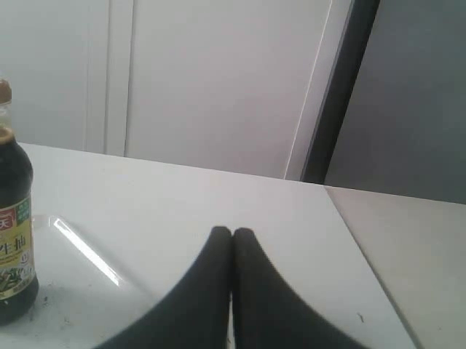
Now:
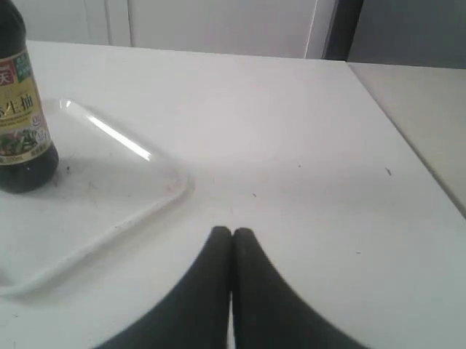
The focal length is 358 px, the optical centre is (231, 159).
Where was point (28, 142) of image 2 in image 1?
[12, 280]
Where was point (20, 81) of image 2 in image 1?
[18, 224]
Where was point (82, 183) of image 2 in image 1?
[58, 318]
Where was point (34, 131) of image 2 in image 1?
[21, 269]
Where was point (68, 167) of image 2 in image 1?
[45, 298]
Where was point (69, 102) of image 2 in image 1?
[57, 219]
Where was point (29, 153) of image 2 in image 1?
[11, 290]
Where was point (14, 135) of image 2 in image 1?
[2, 274]
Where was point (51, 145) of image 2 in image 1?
[34, 279]
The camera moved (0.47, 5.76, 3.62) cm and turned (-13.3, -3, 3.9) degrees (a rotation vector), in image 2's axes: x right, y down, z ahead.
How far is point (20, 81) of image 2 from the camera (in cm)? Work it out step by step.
Match in image 1: (18, 224)
Lens distortion: small
Corrected for the turn = (18, 224) rotated by (13.3, 3, -3.9) degrees = (48, 153)
Disparity in y = 153 - 81 = 72 px
Pixels from centre = 153 - 159 = -6 px
Depth = (focal length * move down - pixels from centre * move ahead) / disparity = (358 * 5.76 - (-6) * 3.62) / 72 = (2062.08 - (-21.72)) / 72 = 2083.8 / 72 = 28.9 cm
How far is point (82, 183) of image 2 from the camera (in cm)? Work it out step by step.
Match in image 1: (58, 318)
Lens distortion: small
Corrected for the turn = (58, 318) rotated by (13.3, 3, -3.9) degrees = (99, 233)
Disparity in y = 233 - 183 = 50 px
Pixels from centre = 233 - 159 = 74 px
Depth = (focal length * move down - pixels from centre * move ahead) / disparity = (358 * 5.76 - 74 * 3.62) / 50 = (2062.08 - 267.88) / 50 = 1794.2 / 50 = 35.9 cm
